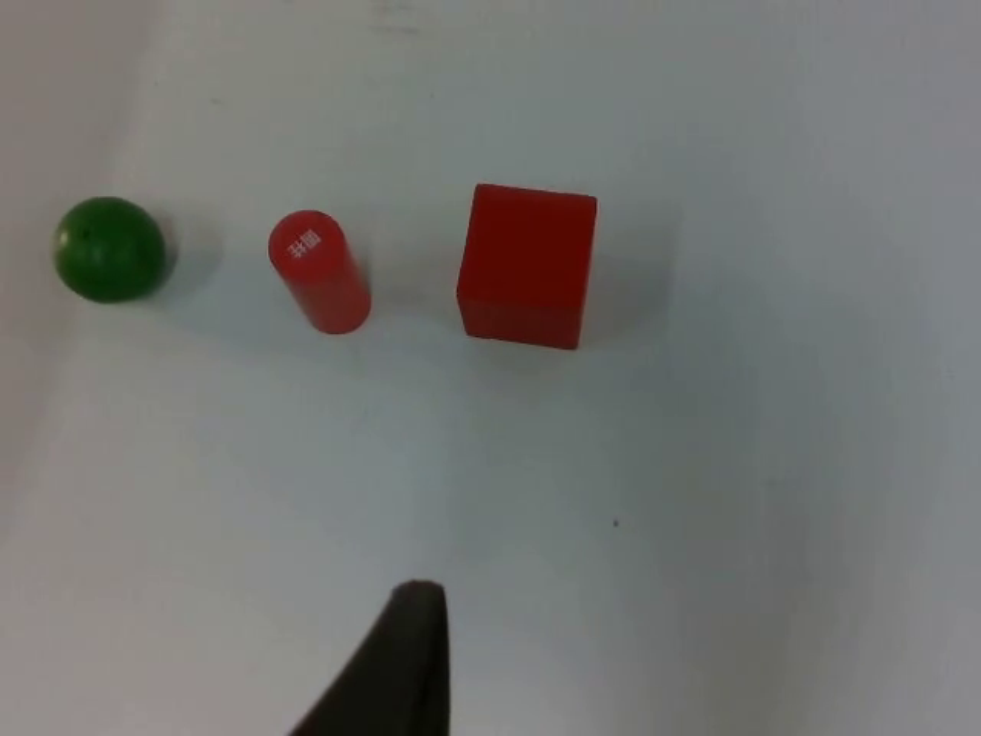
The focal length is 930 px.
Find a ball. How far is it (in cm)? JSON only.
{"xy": [108, 250], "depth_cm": 37.9}
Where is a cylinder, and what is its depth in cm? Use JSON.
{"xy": [318, 272], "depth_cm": 34.6}
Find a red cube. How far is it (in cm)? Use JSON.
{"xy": [529, 266], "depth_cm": 35.0}
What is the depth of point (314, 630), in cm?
36.4
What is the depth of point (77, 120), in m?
0.443
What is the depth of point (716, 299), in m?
0.395
